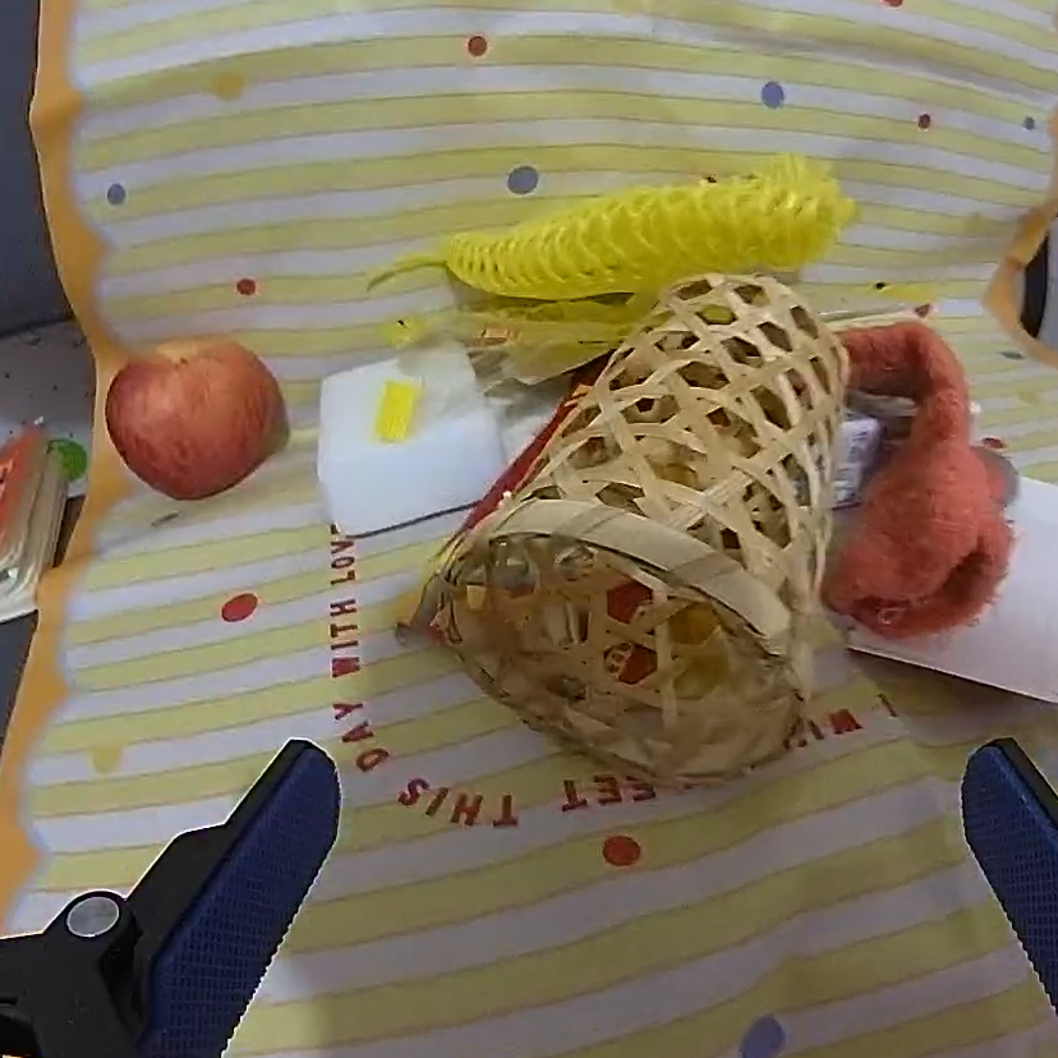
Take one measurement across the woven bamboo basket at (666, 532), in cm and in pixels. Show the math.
Real size ≈ 13.2 cm
Edges: (543, 731), (846, 377)
Size in pixels = √((846 - 543)² + (731 - 377)²) = 466 px
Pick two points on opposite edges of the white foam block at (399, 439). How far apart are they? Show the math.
Real size ≈ 7.0 cm
Edges: (316, 463), (499, 412)
Size in pixels = √((499 - 316)² + (463 - 412)²) = 190 px
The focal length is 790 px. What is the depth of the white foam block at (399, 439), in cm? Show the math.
Distance from the camera = focal length · real size / size in pixels = 790 · 7.0 / 190 = 29.1 cm
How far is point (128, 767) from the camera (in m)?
0.203
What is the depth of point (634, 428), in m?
0.170
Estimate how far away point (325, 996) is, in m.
0.158
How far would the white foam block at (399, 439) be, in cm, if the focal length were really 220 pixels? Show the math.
Distance from the camera = focal length · real size / size in pixels = 220 · 7.0 / 190 = 8.1 cm
